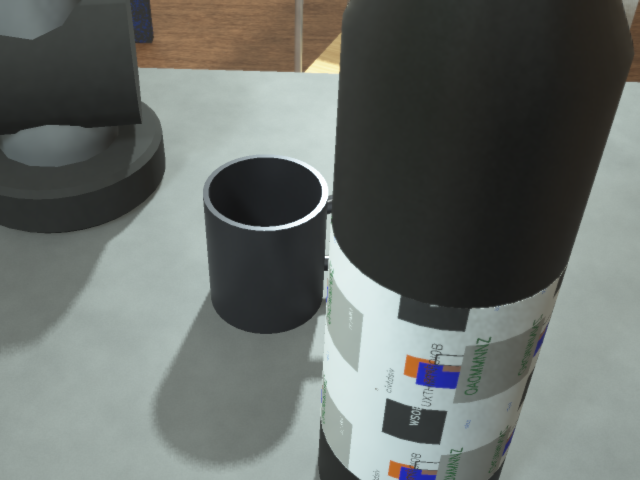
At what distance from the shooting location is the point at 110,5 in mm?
461

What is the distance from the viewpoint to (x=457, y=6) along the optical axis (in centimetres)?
21.0

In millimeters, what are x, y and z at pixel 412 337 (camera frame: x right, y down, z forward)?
(32, 34, 276)

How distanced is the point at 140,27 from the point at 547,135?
2.228 m

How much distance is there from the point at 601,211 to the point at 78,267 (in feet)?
1.150

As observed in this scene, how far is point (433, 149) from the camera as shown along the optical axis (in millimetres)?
227

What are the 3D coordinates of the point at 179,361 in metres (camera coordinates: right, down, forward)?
(-0.077, 0.067, 0.442)

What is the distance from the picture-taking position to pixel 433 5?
213mm

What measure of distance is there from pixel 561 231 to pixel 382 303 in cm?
6.3

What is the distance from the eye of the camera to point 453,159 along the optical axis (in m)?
0.226

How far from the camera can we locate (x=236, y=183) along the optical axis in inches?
18.19

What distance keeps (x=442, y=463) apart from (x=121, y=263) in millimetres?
259

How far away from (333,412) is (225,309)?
0.451 feet

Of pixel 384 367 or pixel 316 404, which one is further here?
pixel 316 404

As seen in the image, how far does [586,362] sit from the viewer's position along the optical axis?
1.481 feet

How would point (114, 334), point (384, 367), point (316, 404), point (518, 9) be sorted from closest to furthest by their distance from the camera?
1. point (518, 9)
2. point (384, 367)
3. point (316, 404)
4. point (114, 334)

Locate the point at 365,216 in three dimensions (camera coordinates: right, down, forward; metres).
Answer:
(0.015, -0.008, 0.259)

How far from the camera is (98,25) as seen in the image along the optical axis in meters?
0.460

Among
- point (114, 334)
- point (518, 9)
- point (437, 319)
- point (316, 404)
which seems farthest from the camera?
point (114, 334)

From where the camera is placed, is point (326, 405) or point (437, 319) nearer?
point (437, 319)

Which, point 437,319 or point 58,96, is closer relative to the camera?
point 437,319

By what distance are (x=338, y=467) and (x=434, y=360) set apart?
101mm

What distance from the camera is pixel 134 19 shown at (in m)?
2.279
